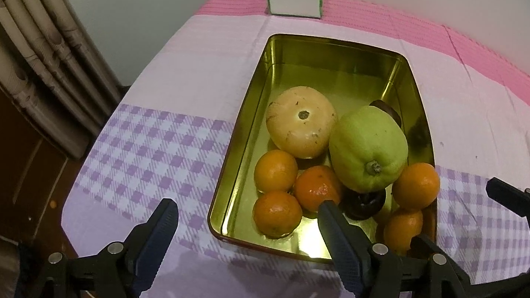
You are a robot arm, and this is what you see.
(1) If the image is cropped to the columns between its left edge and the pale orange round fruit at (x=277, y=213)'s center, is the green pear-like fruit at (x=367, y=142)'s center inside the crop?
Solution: no
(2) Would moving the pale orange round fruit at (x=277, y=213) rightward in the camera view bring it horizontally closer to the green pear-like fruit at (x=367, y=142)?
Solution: yes
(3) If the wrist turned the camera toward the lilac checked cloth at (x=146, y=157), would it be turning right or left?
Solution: left
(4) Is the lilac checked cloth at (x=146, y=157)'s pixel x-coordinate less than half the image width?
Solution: yes
